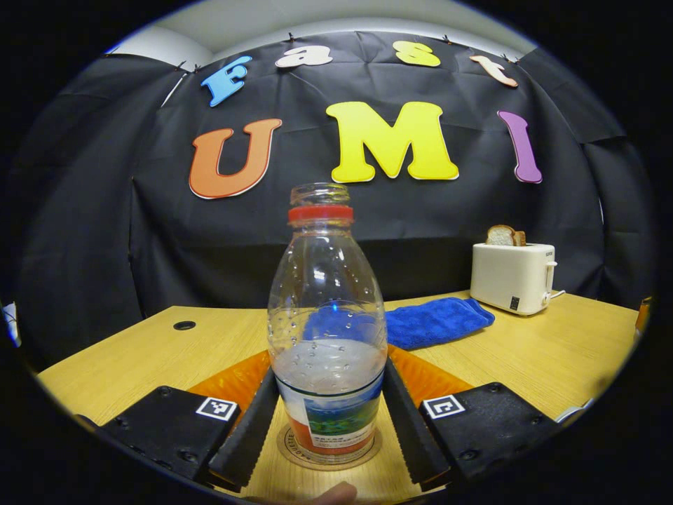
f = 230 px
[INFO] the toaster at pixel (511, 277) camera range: 335 millimetres
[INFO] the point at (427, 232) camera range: 486 millimetres
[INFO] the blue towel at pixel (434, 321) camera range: 321 millimetres
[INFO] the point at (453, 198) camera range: 483 millimetres
